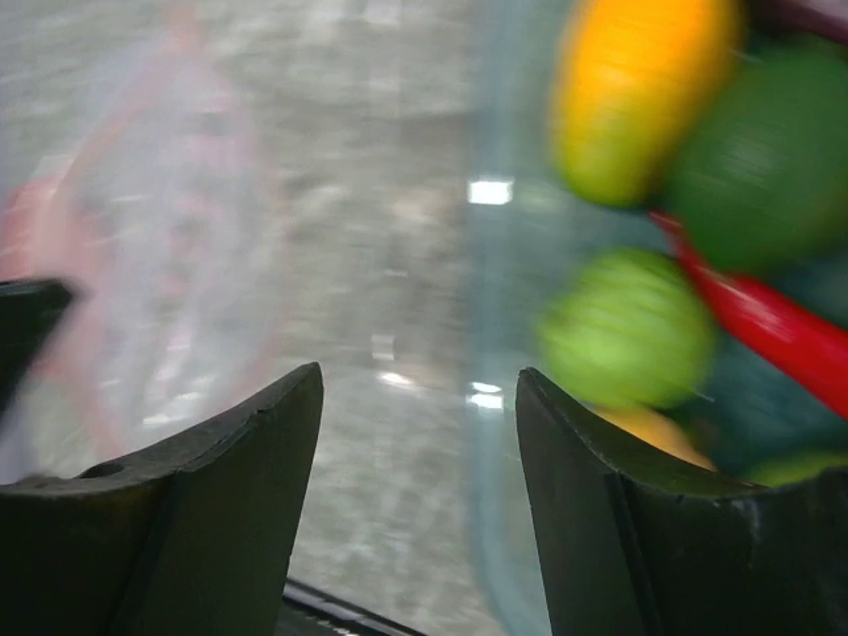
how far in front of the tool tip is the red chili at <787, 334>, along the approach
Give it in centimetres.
I'd say 4.8 cm.

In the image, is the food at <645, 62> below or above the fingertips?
In the image, the food at <645, 62> is above the fingertips.

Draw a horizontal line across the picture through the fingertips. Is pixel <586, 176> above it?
Yes.

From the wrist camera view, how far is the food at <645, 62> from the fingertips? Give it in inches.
About 6.2 in straight-line.

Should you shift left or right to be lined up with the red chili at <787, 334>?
Right!

